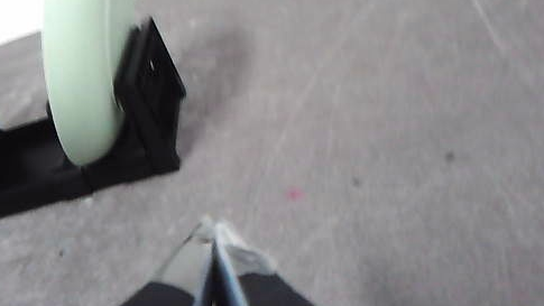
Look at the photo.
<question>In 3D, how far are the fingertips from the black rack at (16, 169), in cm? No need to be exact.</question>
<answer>36 centimeters from the fingertips.</answer>
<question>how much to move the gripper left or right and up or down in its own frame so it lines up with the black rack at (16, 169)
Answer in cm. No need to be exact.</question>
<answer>It's 17 centimeters to the left and 12 centimeters down in the gripper's frame.</answer>
